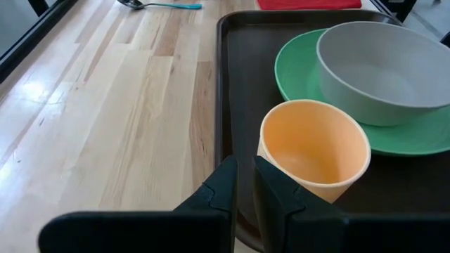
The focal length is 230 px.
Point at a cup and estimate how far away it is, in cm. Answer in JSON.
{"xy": [314, 152], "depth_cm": 24.7}
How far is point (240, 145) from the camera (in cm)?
28.9
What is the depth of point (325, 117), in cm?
21.2
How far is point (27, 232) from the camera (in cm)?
22.8
